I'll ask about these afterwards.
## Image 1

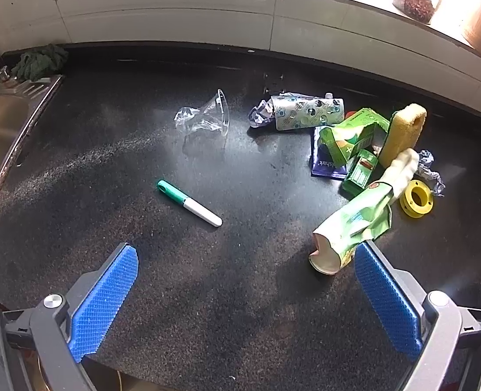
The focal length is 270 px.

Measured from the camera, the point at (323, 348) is 27.4cm away.
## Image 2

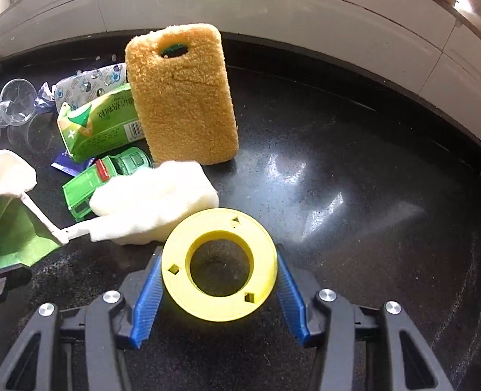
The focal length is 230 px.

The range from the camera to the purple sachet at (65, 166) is 17.6cm.
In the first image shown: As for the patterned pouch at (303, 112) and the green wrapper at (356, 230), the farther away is the patterned pouch.
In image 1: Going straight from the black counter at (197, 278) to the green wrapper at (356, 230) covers 19.0cm.
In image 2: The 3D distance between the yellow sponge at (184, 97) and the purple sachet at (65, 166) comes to 14.2cm.
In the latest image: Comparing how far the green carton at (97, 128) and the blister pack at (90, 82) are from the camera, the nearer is the green carton.
